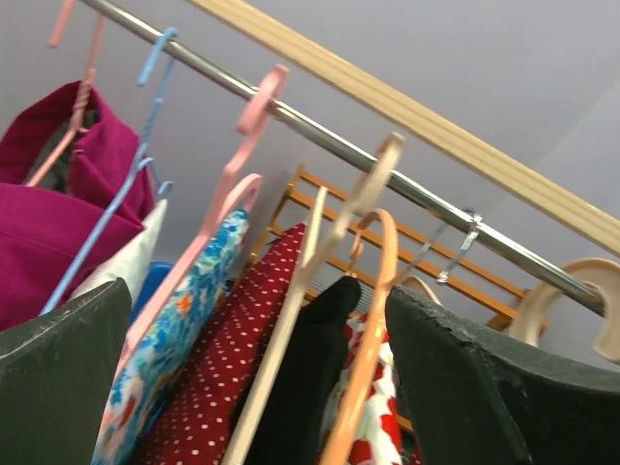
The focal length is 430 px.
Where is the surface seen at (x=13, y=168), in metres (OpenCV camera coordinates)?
(-0.294, -0.064, 0.396)

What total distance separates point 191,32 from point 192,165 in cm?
22.4

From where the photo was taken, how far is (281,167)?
2.661ft

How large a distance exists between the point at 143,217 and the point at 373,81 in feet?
0.780

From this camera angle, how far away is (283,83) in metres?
0.230

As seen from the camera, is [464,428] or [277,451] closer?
[464,428]

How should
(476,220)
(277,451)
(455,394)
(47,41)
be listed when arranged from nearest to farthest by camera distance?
(455,394)
(476,220)
(277,451)
(47,41)

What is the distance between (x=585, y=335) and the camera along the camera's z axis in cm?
83.4

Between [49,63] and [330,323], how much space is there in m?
0.532

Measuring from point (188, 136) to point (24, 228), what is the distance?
0.502 meters

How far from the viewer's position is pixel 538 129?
934mm

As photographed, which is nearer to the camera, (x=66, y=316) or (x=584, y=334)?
(x=66, y=316)

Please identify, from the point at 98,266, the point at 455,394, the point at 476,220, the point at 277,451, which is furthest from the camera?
the point at 277,451

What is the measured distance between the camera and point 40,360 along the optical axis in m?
0.083

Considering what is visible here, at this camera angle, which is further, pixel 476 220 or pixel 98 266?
pixel 98 266

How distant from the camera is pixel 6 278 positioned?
22.6 centimetres

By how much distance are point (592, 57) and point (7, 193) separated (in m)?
0.974

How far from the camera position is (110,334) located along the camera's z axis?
124 mm

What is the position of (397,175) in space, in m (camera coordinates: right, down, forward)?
(0.044, -0.029, 0.230)

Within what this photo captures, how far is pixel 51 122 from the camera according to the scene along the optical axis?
1.273ft

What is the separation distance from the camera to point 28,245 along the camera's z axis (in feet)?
0.769

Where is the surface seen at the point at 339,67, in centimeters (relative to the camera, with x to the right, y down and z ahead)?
(1.4, -8.0, 21.2)

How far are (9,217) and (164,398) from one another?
18.4cm
